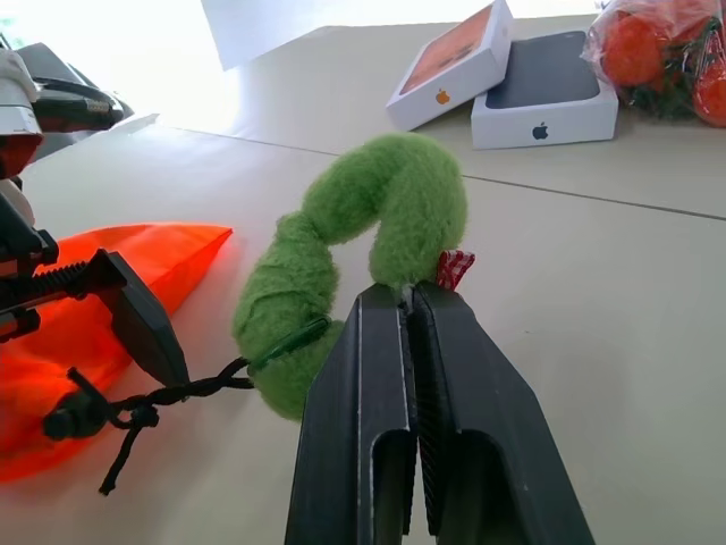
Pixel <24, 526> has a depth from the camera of 7 inches.
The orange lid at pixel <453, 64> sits 13 inches from the camera.
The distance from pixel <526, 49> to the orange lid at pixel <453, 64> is 4 inches.
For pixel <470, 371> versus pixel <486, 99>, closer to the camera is pixel <470, 371>.
